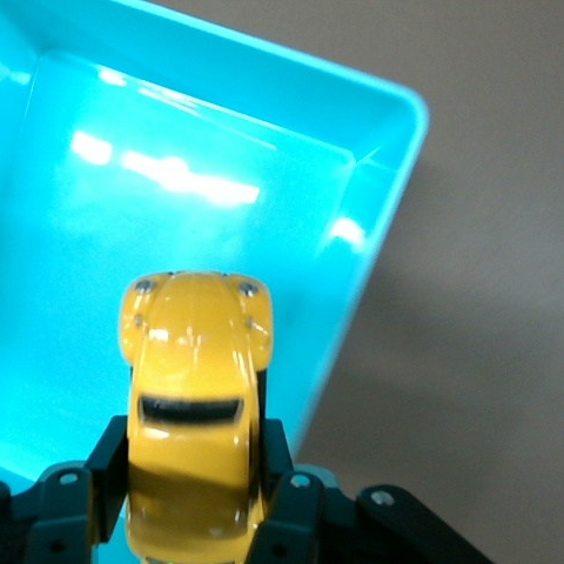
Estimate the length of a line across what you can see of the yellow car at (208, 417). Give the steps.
True size ≈ 3.9 cm
Edges: (128, 417), (260, 417)
Size in pixels = 260 − 128 = 132 px
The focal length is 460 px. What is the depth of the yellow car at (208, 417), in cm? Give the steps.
Depth = focal length × true size / size in pixels = 460 × 3.9 / 132 = 13.6 cm
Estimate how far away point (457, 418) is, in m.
0.305
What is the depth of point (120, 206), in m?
0.311
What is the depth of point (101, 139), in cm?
30.7
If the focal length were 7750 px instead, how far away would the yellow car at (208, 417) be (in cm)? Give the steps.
Depth = focal length × true size / size in pixels = 7750 × 3.9 / 132 = 229.0 cm
